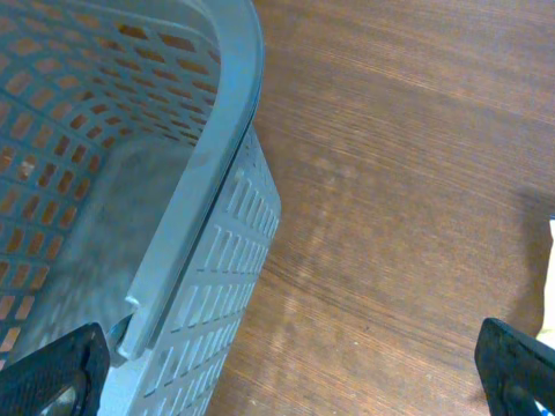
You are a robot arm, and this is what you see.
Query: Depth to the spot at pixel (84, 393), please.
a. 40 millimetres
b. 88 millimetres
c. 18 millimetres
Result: b
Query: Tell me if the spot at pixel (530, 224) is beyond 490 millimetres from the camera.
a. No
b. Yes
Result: a
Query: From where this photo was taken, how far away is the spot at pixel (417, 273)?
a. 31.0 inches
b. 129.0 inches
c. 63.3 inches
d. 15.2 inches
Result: d
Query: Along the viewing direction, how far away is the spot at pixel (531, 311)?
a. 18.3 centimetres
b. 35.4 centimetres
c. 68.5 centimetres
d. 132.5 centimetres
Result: b
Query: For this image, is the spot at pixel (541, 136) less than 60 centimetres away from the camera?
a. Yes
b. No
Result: a
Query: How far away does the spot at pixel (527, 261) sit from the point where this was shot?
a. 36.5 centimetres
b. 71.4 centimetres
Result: a
